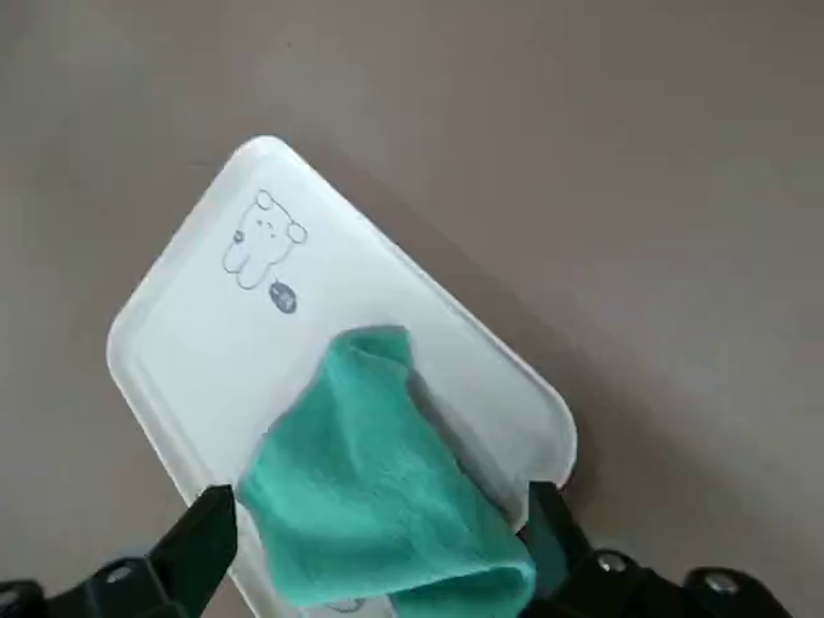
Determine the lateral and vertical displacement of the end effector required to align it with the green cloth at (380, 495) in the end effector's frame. 8 millimeters to the left / 42 millimeters down.
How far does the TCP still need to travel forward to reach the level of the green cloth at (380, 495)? About 77 millimeters.
